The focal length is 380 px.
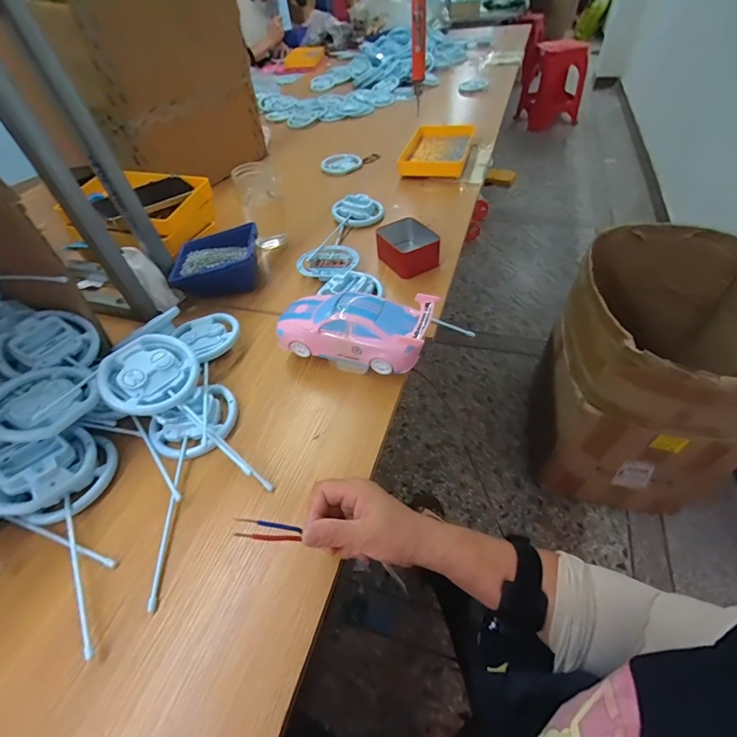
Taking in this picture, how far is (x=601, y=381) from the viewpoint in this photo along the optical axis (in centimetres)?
76.5

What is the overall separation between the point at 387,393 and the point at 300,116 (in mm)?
1088

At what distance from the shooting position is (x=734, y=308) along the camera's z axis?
85.1cm

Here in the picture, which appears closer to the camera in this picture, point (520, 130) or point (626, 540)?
point (626, 540)

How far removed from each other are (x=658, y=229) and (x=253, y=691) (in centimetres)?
110.3

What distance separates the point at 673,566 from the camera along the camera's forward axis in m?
0.959

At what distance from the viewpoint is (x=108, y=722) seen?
0.301 meters

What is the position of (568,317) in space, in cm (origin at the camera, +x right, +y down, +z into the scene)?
(45.6, -11.6, 86.2)

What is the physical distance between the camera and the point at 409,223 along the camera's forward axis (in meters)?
0.657

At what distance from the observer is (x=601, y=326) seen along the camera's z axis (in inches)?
29.04

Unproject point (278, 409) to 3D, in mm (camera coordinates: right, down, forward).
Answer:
(-116, 54, 491)

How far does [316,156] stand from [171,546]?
1.066 m

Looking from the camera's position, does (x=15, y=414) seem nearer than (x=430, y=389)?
Yes

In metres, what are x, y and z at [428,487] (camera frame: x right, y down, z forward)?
(0.183, 0.365, 1.162)

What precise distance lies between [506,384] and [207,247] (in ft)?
3.443

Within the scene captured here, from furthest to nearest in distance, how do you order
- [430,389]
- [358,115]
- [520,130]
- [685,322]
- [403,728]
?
[520,130], [430,389], [358,115], [685,322], [403,728]

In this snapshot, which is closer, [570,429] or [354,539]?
[354,539]

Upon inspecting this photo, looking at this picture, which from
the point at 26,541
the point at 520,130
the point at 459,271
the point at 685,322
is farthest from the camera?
the point at 520,130

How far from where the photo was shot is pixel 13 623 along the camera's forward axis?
1.161ft

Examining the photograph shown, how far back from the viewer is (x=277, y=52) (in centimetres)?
166.9

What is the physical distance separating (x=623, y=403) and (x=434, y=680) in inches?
30.54

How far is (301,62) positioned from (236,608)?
6.366ft

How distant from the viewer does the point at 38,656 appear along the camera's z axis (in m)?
0.336
